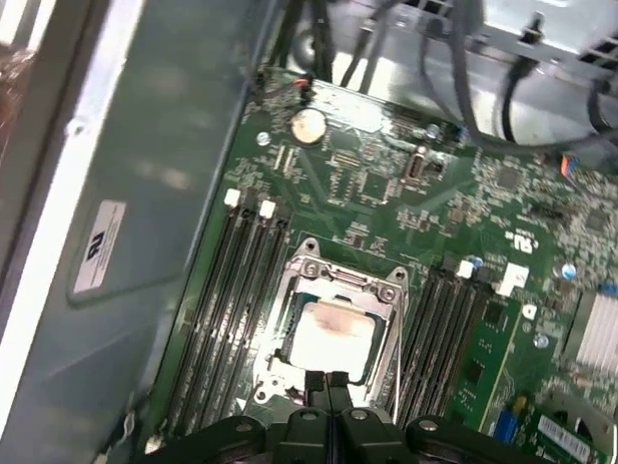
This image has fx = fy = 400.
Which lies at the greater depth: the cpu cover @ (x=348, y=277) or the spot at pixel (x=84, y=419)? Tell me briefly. The cpu cover @ (x=348, y=277) is farther.
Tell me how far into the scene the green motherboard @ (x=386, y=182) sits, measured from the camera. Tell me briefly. Close to 9 inches.
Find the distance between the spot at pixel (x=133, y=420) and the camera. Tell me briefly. 9 inches.
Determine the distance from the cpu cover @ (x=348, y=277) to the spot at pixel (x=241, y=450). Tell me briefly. Close to 5 inches.
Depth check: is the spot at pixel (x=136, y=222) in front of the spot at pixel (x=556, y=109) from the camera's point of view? yes
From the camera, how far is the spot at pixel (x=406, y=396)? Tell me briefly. Estimated at 9 inches.
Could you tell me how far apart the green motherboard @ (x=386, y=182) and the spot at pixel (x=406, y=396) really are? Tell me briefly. It comes to 5 inches.
